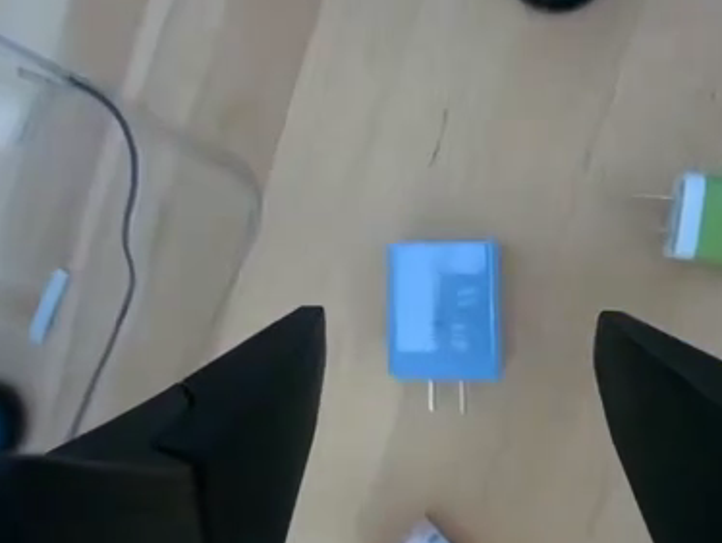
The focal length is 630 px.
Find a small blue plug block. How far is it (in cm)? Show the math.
Location: (448, 308)
Edges: (444, 240), (444, 381)
Size in pixels = 381 - 240 = 141 px
Real size ≈ 5.6 cm
Distance from the camera = focal length · real size / size in pixels = 630 · 5.6 / 141 = 25.0 cm
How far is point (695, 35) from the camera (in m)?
0.255
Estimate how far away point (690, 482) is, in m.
0.076
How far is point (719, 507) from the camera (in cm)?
7.1
